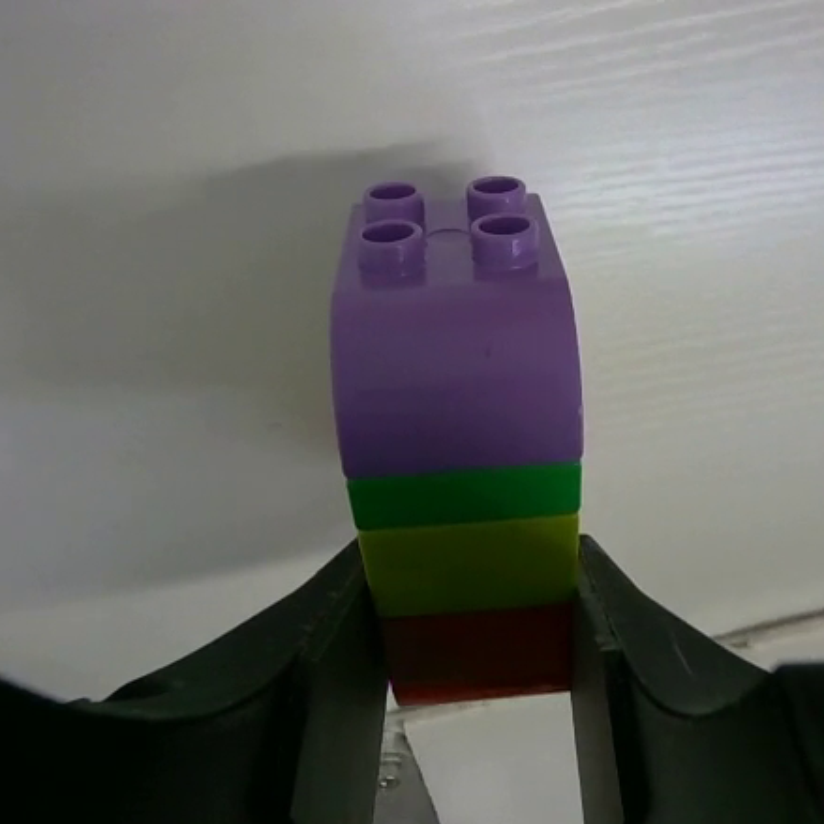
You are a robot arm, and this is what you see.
Query: Does the rounded purple block at (455, 336) stretch wider than 7 centimetres? (Y/N)
Result: N
Query: Please tell me the depth of the rounded purple block at (455, 336) as seen from the camera. No need to be exact. Don't use digits.
Result: Nine centimetres
